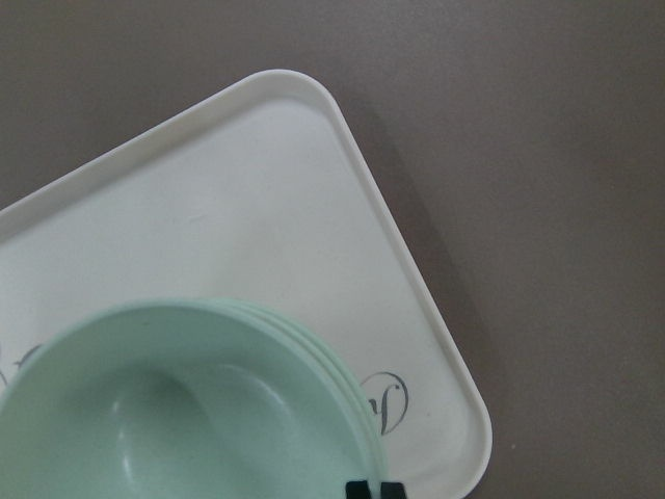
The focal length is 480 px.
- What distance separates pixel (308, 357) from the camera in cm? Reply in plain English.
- Pixel (308, 357) sits 21.1 cm from the camera.
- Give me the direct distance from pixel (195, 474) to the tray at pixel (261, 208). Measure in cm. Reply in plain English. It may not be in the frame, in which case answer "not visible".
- Measured in 3D, the distance from pixel (195, 474) to the tray at pixel (261, 208) is 12.7 cm.
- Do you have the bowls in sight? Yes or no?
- yes
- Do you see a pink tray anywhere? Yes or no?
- no
